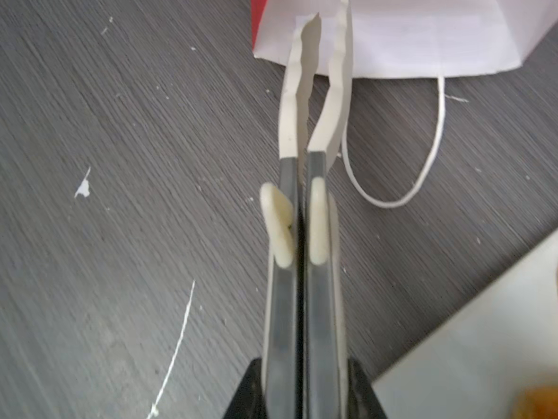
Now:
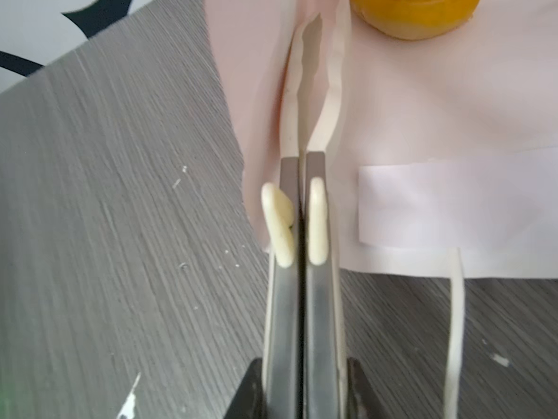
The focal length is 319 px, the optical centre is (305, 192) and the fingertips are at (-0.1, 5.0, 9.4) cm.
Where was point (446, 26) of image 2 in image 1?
out of view
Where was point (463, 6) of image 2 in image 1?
out of view
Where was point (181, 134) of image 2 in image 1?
out of view
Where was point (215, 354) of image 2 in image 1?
[153, 154]
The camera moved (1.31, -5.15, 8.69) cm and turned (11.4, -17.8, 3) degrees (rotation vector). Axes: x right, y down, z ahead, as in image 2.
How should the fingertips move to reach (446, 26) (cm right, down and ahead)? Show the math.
Same point in image 1: out of view, so can't triangulate
Estimated depth: about 19.9 cm
Right of the camera: about 8.8 cm
Down from the camera: about -9.7 cm
Offset = (right, down, depth) - fingertips = (8.8, -9.7, 19.9) - (-0.1, 5.0, 9.4) = (8.9, -14.7, 10.5) cm
Between the fingers? no
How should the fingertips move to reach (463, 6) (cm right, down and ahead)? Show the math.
Same point in image 1: out of view, so can't triangulate
Estimated depth: about 19.3 cm
Right of the camera: about 9.6 cm
Down from the camera: about -10.6 cm
Offset = (right, down, depth) - fingertips = (9.6, -10.6, 19.3) - (-0.1, 5.0, 9.4) = (9.7, -15.6, 9.9) cm
Between the fingers? no
